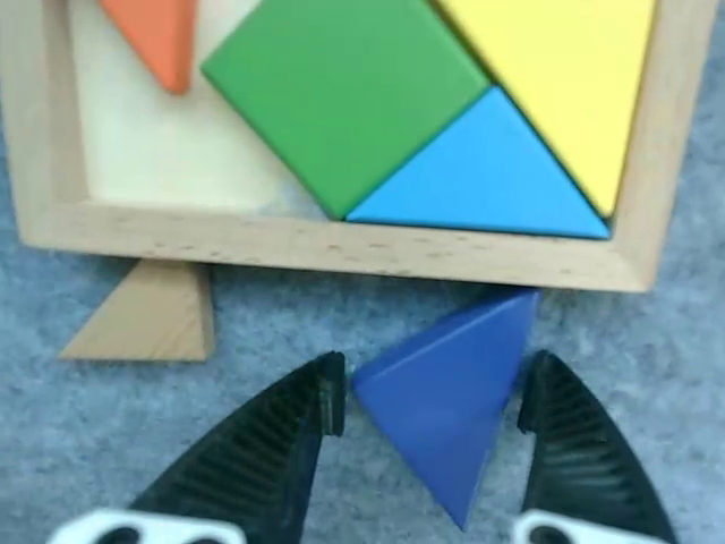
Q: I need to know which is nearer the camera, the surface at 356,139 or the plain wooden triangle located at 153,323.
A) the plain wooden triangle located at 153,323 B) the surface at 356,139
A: B
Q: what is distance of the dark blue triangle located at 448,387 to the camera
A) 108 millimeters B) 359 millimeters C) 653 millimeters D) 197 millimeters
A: A
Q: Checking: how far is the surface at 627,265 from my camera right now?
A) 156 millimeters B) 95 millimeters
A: B
